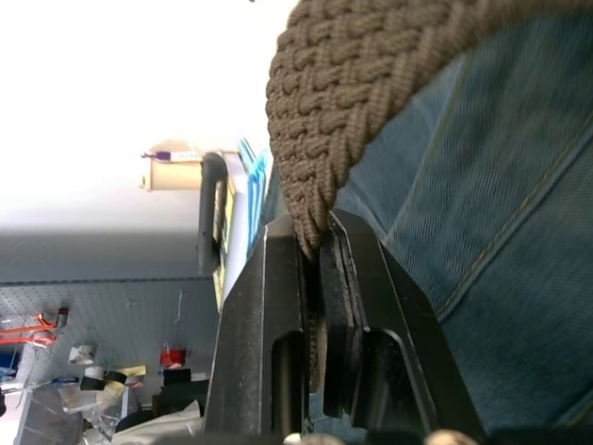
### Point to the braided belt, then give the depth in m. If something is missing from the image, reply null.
(352,100), 0.06 metres

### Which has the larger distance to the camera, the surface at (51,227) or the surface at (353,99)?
The surface at (51,227).

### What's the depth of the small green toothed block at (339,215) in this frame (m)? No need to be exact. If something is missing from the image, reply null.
null

